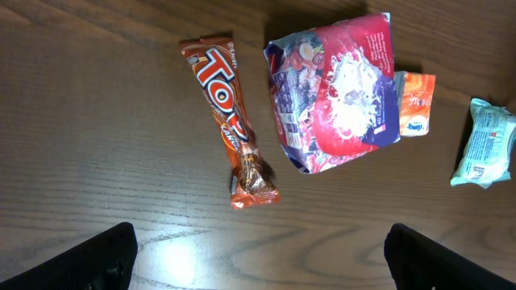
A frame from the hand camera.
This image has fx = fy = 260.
Prompt: gripper pushed 10 centimeters where it points... still short of the orange packet seen at (208, 52)?
A: Yes
B: No
Response: A: Yes

Prompt: Could you work out how far sideways the hand has to go to line up with the teal foil packet seen at (482, 169)?
A: left: 32.4 centimeters
B: right: 32.4 centimeters
Response: B: right: 32.4 centimeters

Prompt: Side of the orange packet seen at (208, 52) with respect to the end effector: left or right?
A: left
B: right
Response: A: left

Prompt: how far do the fingers have to go forward to get to the teal foil packet seen at (482, 169)
A: 25.5 centimeters
B: 13.7 centimeters
Response: A: 25.5 centimeters

